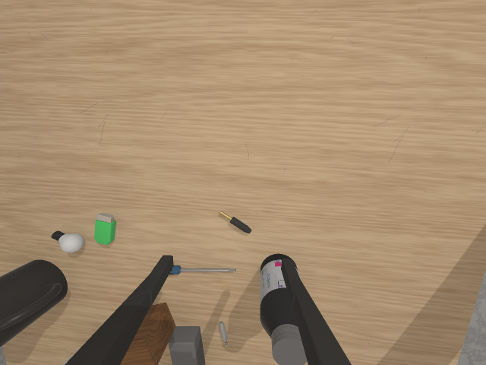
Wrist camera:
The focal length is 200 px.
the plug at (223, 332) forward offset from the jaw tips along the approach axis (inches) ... 4.0
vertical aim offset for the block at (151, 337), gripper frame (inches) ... 6.2 down
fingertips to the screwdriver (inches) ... 6.3
